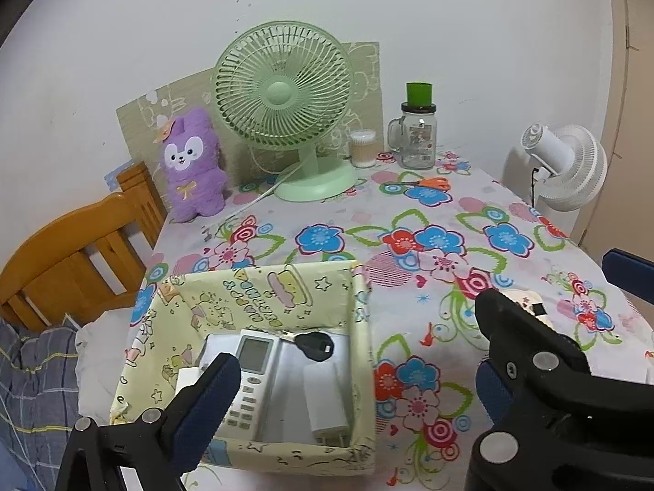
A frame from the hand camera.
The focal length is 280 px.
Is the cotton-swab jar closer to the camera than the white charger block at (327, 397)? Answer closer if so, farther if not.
Farther.
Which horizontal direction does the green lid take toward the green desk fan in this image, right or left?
Left.
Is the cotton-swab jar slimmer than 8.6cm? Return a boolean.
True
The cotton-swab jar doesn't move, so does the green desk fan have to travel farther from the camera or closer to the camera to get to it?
Farther.
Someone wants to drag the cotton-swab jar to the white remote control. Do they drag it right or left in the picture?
Left.
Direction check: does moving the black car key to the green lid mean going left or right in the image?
Right.
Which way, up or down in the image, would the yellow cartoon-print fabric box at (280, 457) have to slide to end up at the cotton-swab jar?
Up.
